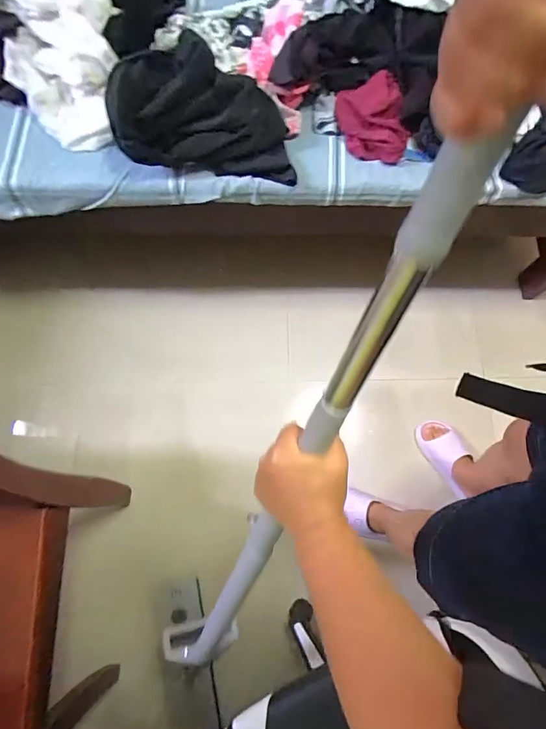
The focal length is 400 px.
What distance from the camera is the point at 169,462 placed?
3.871 feet

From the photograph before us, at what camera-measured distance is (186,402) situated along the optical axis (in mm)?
1222

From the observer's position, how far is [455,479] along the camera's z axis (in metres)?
1.032

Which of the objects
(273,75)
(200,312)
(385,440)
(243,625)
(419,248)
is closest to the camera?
(419,248)

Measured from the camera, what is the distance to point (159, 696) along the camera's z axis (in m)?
0.899

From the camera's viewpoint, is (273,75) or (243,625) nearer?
(273,75)

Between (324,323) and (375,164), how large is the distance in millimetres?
544

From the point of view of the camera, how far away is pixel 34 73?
33.45 inches

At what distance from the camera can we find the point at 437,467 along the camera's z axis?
42.14 inches

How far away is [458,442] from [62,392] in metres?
1.090

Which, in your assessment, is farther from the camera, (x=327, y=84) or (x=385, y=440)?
(x=385, y=440)

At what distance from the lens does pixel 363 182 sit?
32.36 inches

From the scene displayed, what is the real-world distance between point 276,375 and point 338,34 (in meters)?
0.854

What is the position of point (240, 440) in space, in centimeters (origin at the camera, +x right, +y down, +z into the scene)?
(-9.8, 23.7, 122.9)

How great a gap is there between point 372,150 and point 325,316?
54.5 cm

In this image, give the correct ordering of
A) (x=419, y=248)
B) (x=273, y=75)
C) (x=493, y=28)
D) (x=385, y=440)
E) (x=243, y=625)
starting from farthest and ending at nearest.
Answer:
(x=385, y=440) → (x=243, y=625) → (x=273, y=75) → (x=419, y=248) → (x=493, y=28)

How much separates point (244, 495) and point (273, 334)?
508 millimetres

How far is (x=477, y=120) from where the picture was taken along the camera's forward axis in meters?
0.175

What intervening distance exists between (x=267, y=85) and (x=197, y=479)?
98.7 centimetres

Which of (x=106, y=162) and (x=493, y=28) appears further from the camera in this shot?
(x=106, y=162)

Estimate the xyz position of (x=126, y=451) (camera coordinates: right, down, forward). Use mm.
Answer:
(-418, 254, 1152)

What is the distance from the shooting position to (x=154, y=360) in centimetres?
122.2

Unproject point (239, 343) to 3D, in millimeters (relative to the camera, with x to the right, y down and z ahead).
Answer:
(-106, -63, 1292)
